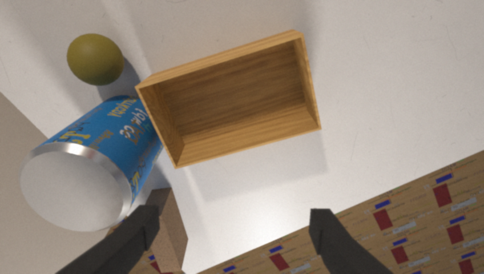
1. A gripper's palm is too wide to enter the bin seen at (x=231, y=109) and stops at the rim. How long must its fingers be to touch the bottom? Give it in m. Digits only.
0.044
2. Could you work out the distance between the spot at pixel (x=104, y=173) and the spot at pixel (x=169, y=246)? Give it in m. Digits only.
0.149
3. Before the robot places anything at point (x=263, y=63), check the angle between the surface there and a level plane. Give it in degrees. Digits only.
0
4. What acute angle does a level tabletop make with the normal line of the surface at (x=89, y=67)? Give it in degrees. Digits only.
80
